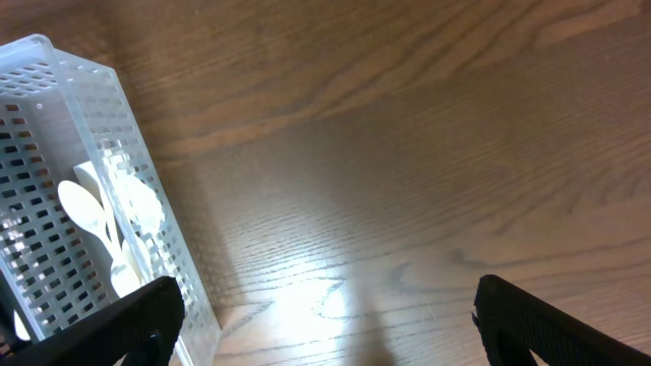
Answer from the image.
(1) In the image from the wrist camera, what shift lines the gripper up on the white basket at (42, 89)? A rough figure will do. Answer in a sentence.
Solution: Shift 0.28 m left and 0.02 m up.
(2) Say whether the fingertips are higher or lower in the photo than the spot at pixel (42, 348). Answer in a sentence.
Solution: The fingertips are higher in the photo.
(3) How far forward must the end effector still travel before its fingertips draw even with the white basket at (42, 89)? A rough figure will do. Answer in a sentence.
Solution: That'd be 0.26 m.
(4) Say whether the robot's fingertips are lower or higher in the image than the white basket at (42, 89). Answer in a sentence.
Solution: The robot's fingertips are lower in the image.
